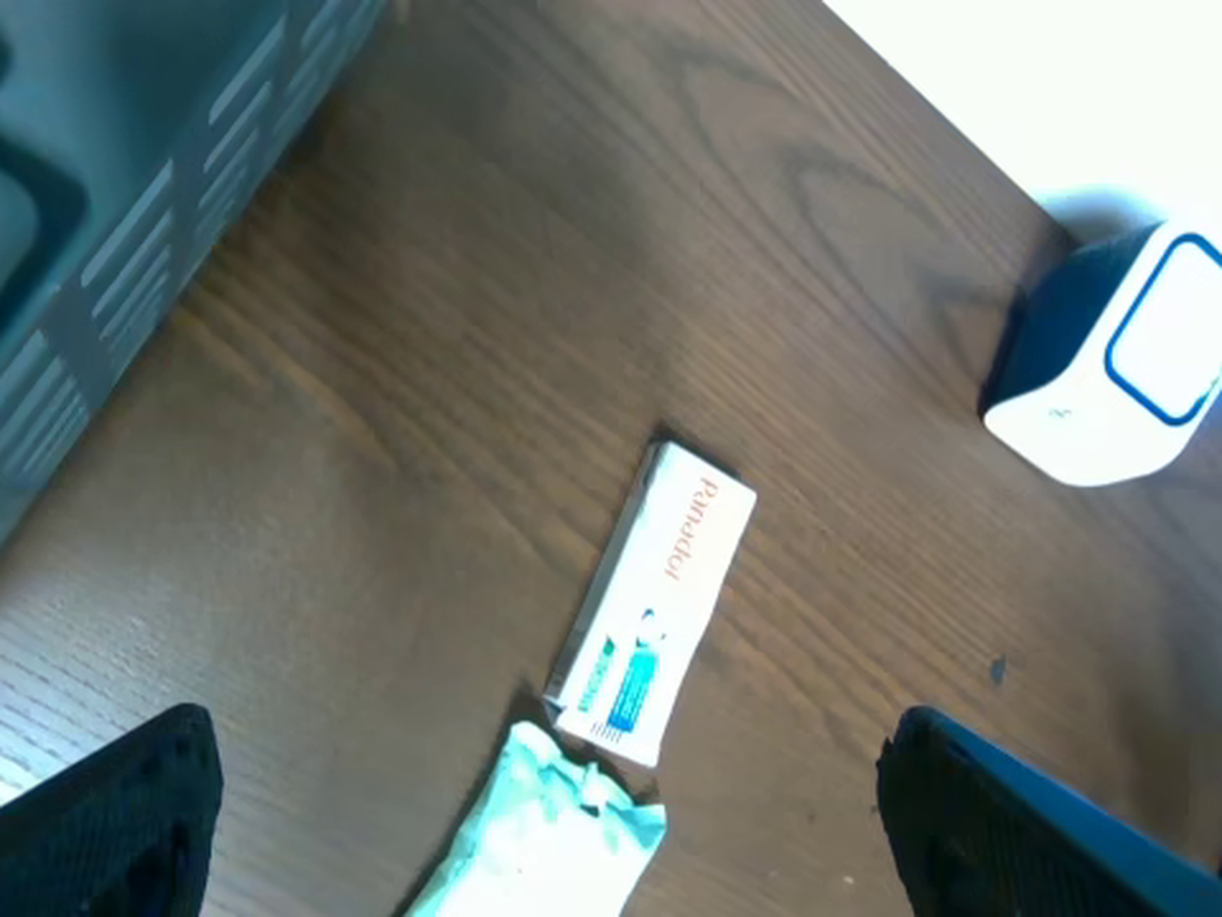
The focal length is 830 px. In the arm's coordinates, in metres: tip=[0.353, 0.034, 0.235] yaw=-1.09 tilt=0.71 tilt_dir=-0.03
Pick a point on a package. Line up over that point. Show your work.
Package: at (670, 551)
Spot straight below the gripper: (294, 631)
Error right in the image ≈ 0.151 m
Error up in the image ≈ 0.034 m
Image right, in the arm's axes = (cos(yaw), sin(yaw)) = (cos(-1.09), sin(-1.09)) = (0.462, -0.887)
Image up, in the arm's axes = (-sin(yaw), cos(yaw)) = (0.887, 0.462)
Move = error right * image right + error up * image up = 0.151 * (0.462, -0.887) + 0.034 * (0.887, 0.462) = (0.100, -0.118) m
New position = tip + move = (0.353, 0.034) + (0.100, -0.118) = (0.453, -0.084) m
Distance to move = sqrt(0.100^2 + (-0.118)^2) = 0.155 m
Already lined up (within 0.02 m)? 0.155 >= 0.02, so no
